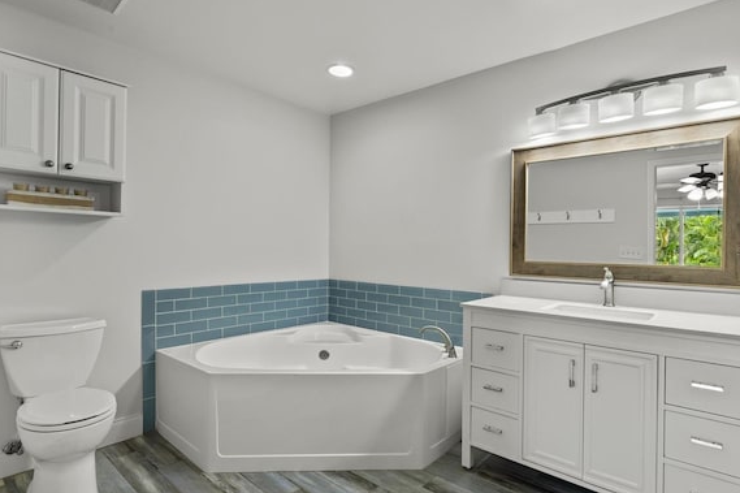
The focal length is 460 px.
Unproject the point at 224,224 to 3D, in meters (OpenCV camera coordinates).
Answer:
(-1.05, -0.16, 3.30)

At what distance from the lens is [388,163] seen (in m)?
3.66

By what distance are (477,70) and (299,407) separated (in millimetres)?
2416

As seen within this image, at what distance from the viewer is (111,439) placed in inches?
108

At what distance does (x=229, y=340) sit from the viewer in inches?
127

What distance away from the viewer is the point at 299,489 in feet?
7.52

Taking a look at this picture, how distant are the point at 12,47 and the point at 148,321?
1.66 meters

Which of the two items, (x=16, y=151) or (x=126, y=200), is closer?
(x=16, y=151)

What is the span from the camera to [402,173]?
140 inches

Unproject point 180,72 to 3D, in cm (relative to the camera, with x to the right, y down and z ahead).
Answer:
(-126, -116, 304)

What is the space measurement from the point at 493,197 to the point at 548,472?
1660 mm

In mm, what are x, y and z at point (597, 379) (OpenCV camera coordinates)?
(1035, 603, 2082)

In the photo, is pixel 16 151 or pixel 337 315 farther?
pixel 337 315

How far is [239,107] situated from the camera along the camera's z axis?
3385mm

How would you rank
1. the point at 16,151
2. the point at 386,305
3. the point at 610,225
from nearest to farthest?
1. the point at 16,151
2. the point at 610,225
3. the point at 386,305

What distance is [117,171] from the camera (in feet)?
8.36

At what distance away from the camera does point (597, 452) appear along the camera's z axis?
2.07 meters

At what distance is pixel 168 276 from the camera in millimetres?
3000

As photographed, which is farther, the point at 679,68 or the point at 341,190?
the point at 341,190

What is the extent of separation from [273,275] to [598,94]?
2.55 meters

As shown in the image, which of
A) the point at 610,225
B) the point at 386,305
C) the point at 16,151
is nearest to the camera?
the point at 16,151

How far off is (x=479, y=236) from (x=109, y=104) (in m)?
2.37

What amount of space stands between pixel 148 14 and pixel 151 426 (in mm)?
2438
